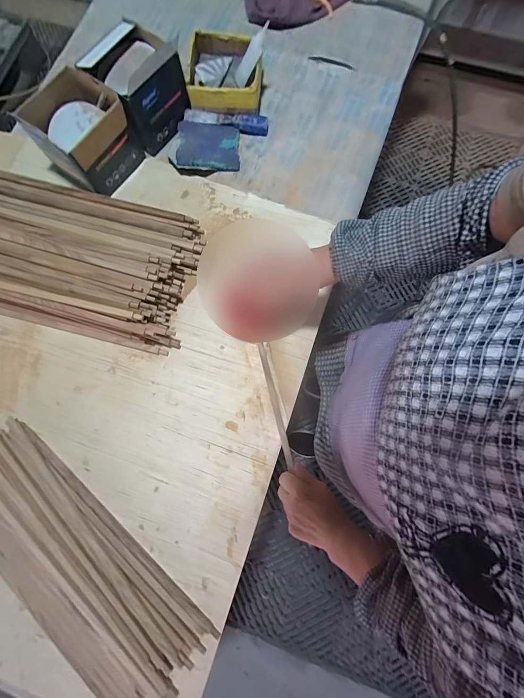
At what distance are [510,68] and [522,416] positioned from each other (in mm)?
1972

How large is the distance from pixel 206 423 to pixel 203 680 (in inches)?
13.80

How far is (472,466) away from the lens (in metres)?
0.159

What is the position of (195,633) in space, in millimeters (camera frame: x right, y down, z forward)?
(-95, 409, 424)

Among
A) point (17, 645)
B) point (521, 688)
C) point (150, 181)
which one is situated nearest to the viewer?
point (521, 688)

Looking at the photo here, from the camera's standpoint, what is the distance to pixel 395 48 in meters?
0.618

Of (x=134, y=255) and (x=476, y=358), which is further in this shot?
(x=134, y=255)

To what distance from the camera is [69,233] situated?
0.508 m

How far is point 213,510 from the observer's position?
1.516 ft

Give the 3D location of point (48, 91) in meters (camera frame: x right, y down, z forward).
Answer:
(-0.367, -0.443, 0.508)

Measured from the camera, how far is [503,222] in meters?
0.243

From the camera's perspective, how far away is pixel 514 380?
0.160m

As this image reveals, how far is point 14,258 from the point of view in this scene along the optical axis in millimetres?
492

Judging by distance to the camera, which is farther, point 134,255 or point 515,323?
point 134,255

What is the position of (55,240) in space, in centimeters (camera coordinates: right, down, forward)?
(-34.8, -18.3, 49.7)

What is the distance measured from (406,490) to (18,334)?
637mm

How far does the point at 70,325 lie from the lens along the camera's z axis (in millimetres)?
520

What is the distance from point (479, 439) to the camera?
6.34 inches

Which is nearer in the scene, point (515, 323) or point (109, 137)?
point (515, 323)

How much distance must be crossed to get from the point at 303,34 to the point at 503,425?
867mm

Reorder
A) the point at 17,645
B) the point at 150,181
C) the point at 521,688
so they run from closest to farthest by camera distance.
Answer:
the point at 521,688 → the point at 17,645 → the point at 150,181

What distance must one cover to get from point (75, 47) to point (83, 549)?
3.385 ft
